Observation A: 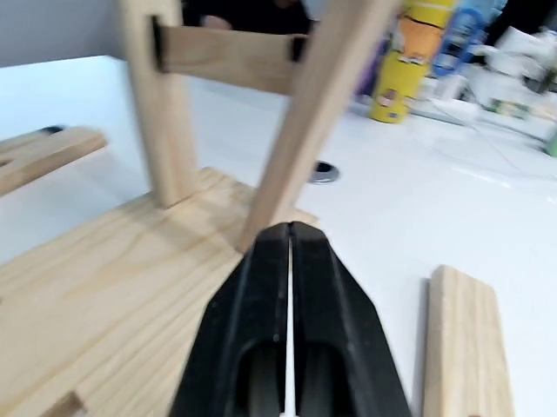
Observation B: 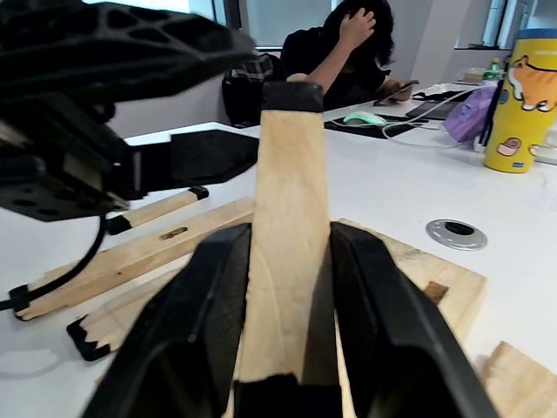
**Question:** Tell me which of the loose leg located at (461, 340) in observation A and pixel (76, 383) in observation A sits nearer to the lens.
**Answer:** pixel (76, 383) in observation A

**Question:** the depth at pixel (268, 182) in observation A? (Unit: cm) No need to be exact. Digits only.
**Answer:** 14

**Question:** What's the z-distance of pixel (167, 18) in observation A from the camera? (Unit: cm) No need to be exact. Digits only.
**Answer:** 17

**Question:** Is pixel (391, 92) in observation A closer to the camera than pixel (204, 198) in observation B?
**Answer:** nope

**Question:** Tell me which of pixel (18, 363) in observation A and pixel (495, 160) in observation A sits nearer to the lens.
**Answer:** pixel (18, 363) in observation A

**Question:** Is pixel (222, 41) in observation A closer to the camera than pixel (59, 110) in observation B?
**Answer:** nope

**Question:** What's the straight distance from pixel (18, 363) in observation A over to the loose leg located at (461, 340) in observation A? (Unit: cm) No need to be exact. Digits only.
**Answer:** 22

